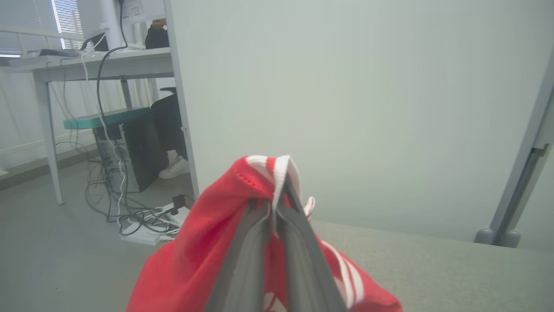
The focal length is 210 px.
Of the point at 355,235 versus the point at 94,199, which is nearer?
the point at 355,235

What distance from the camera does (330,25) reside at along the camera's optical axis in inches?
21.31

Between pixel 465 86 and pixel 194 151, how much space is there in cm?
83.5

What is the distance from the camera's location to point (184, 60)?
667mm

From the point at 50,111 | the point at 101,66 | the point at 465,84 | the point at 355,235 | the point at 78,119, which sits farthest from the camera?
the point at 50,111

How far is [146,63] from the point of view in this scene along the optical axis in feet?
2.463

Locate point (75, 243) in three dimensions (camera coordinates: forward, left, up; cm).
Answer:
(97.5, 97.1, -37.1)

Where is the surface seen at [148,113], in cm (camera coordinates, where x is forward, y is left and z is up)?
(147.7, 91.3, 37.4)

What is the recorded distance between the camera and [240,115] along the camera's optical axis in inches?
27.29

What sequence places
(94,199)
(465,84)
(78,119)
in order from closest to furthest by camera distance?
(465,84)
(78,119)
(94,199)

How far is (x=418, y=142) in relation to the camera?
22.89 inches

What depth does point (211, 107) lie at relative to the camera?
2.315 feet

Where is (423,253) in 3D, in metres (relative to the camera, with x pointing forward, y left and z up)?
(0.358, -0.251, -0.149)

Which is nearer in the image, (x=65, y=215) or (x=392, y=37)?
(x=392, y=37)

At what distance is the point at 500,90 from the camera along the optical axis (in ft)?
1.605

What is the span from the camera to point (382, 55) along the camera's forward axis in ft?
1.757

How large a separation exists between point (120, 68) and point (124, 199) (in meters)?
0.871

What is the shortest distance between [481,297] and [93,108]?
306.7 cm

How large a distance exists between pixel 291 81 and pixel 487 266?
22.82 inches

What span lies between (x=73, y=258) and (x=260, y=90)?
108.0cm

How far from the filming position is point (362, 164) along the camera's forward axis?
643mm

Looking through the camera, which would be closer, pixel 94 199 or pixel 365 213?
pixel 365 213

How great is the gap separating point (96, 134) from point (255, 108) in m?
1.160
